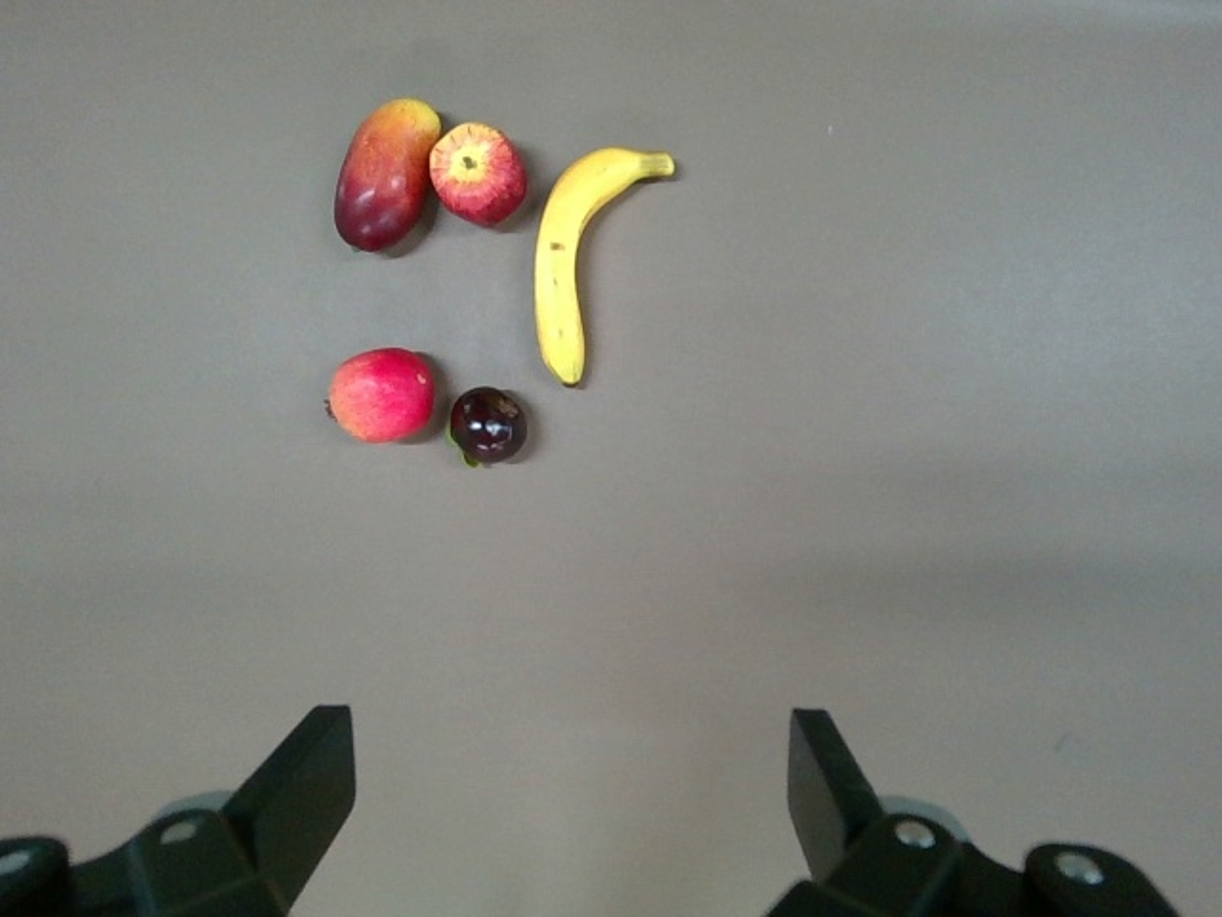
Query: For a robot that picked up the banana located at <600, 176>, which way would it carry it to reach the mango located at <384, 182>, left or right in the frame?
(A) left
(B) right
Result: A
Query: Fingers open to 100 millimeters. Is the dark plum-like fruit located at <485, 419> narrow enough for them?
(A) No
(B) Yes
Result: B
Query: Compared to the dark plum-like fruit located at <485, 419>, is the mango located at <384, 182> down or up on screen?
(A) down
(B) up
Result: B
